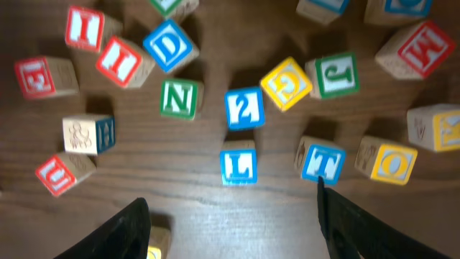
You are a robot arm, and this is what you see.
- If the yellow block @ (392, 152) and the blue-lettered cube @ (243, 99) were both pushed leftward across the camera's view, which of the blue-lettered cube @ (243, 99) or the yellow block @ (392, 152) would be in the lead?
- the blue-lettered cube
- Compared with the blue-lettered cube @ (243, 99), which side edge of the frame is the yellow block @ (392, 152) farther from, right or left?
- left
